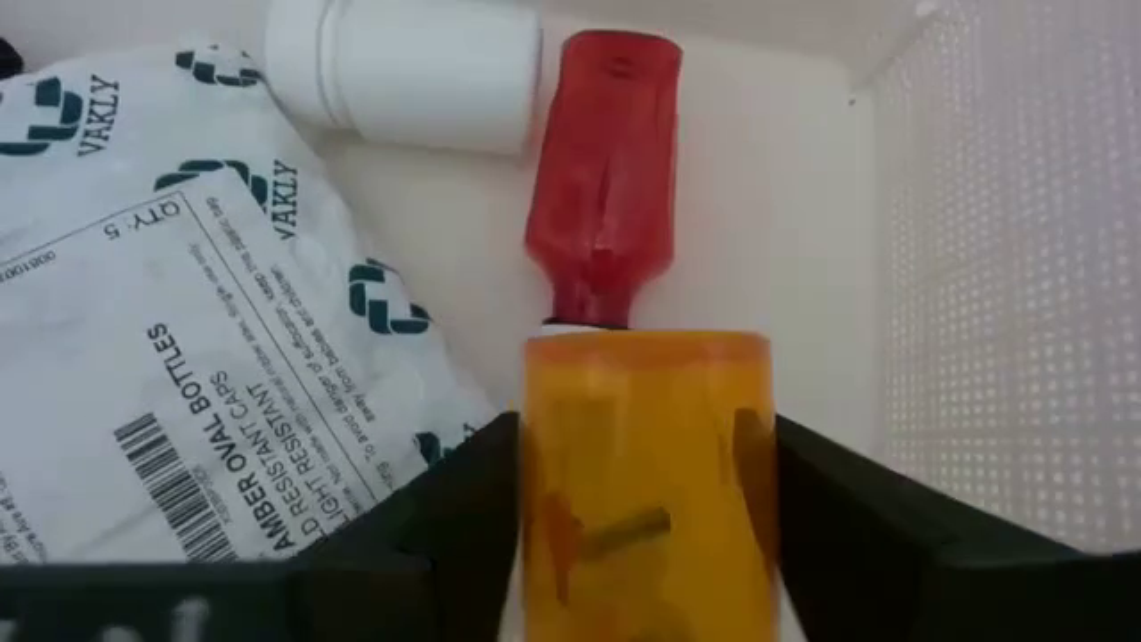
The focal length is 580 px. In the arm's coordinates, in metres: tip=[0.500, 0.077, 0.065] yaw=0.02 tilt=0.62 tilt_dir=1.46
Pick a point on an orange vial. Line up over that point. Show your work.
Orange vial: pixel (646, 482)
Going straight down, the gripper lands at: (628, 427)
Gap right in the image ~ -0.002 m
Gap up in the image ~ -0.010 m
Image right, in the arm's axes = (cos(yaw), sin(yaw)) = (cos(0.02), sin(0.02)) = (1.000, 0.020)
Image up, in the arm's axes = (-sin(yaw), cos(yaw)) = (-0.020, 1.000)
Move = gap right * image right + gap up * image up = -0.002 * (1.000, 0.020) + (-0.010) * (-0.020, 1.000) = (-0.002, -0.010) m
Target = tip + move = (0.500, 0.077) + (-0.002, -0.010) = (0.498, 0.067) m
Length of the move = sqrt((-0.002)**2 + (-0.010)**2) = 0.010 m
Lined up to begin with (within 0.02 m)? 0.010 < 0.02, so yes
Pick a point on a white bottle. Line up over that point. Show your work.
White bottle: pixel (402, 70)
Going straight down, the gripper lands at: (628, 427)
Gap right in the image ~ -0.054 m
Gap up in the image ~ 0.094 m
Image right, in the arm's axes = (cos(yaw), sin(yaw)) = (cos(0.02), sin(0.02)) = (1.000, 0.020)
Image up, in the arm's axes = (-sin(yaw), cos(yaw)) = (-0.020, 1.000)
Move = gap right * image right + gap up * image up = -0.054 * (1.000, 0.020) + 0.094 * (-0.020, 1.000) = (-0.056, 0.093) m
Target = tip + move = (0.500, 0.077) + (-0.056, 0.093) = (0.444, 0.170) m
Length of the move = sqrt((-0.056)**2 + 0.093**2) = 0.109 m
Lined up to begin with (within 0.02 m)? 0.109 >= 0.02, so no
